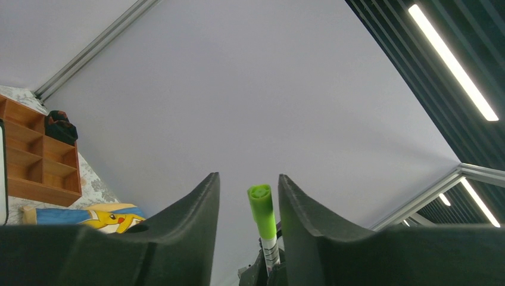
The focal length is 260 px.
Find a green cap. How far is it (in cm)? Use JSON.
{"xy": [258, 192], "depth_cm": 13.8}
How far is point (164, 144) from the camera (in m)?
0.85
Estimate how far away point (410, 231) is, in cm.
3.3
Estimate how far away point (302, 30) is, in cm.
79.1
